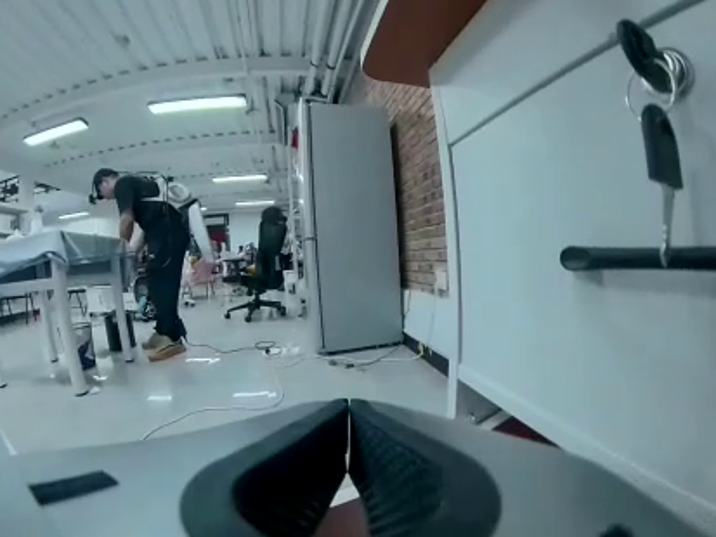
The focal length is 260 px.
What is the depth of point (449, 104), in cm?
17.5
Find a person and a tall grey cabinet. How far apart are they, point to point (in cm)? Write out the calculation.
Person: pixel (155, 262), depth: about 142.7 cm
Tall grey cabinet: pixel (347, 220), depth: about 146.8 cm
Offset in the image plane: about 123.2 cm
Depth offset = 146.8 - 142.7 = 4.1 cm
Straight-line distance = sqrt(offset in the image plane^2 + depth offset^2) = sqrt(123.2^2 + 4.1^2) = 123.3 cm
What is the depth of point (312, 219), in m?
1.423
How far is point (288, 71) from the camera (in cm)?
247.3
